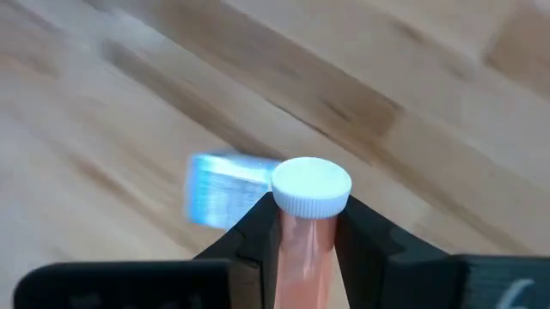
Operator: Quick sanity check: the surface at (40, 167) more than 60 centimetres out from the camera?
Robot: No
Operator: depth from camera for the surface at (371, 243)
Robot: 6.7 centimetres
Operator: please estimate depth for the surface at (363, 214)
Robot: 8.4 centimetres
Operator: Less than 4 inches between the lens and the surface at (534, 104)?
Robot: No
